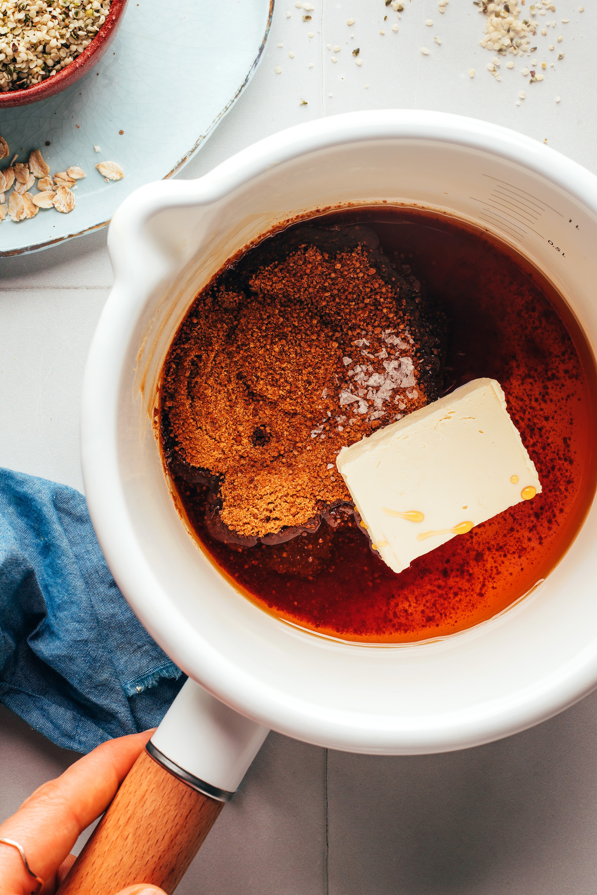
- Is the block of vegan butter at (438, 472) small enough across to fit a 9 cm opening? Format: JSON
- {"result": true}
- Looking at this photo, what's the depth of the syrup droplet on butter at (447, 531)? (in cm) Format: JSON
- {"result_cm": 23.2}
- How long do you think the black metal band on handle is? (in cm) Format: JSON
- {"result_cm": 2.6}
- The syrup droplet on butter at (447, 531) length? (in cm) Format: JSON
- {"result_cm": 1.8}
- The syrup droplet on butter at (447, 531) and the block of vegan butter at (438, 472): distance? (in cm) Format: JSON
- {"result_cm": 1.9}
